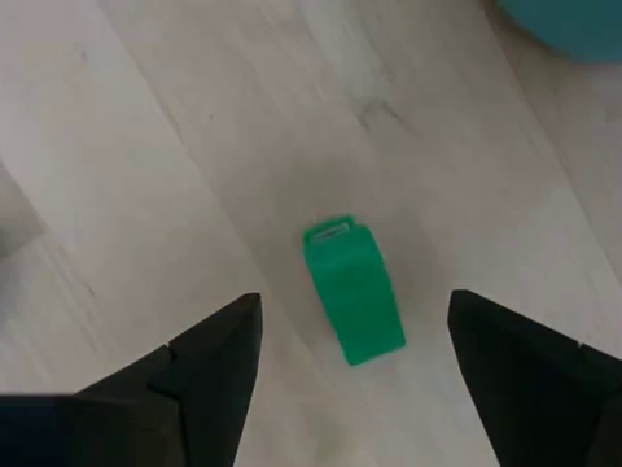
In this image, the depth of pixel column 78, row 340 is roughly 12.2 cm.
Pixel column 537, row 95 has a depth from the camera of 12.4 cm.
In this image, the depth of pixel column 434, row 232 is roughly 12.5 cm.
